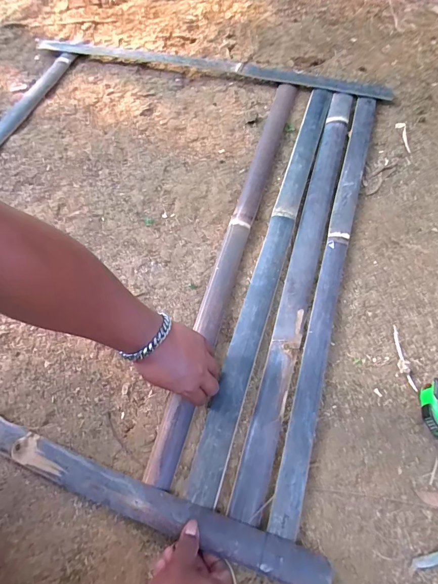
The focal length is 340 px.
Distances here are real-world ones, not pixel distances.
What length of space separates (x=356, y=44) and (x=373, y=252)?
588 millimetres

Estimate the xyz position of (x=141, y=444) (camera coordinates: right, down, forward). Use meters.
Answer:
(-0.110, 0.217, 0.478)

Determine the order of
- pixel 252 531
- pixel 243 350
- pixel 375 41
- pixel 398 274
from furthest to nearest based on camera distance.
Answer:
pixel 375 41 → pixel 398 274 → pixel 243 350 → pixel 252 531

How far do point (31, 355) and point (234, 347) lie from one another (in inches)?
12.60

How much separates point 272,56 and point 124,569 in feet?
3.393

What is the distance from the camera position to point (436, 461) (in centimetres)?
45.1

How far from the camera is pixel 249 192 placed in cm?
63.1

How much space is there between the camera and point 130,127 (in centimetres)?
74.7

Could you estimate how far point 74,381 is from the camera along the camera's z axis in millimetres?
512

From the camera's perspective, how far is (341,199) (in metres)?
0.619

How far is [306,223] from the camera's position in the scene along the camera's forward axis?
60.4 cm

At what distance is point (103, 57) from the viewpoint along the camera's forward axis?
848mm

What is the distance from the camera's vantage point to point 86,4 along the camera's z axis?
98.9 cm

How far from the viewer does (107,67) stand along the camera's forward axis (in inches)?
33.35

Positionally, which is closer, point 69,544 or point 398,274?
point 69,544

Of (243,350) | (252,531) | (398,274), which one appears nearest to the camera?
(252,531)

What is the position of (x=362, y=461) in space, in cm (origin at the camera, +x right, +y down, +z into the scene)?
(19.4, 22.9, 45.5)

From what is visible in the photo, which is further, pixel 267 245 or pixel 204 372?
pixel 267 245

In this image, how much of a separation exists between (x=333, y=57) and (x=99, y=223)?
675 mm

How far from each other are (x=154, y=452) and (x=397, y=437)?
0.337 meters

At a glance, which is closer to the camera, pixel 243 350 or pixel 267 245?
pixel 243 350

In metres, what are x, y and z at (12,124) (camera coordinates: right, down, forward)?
(-0.466, -0.378, 0.761)

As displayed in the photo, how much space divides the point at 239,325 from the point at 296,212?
9.34 inches
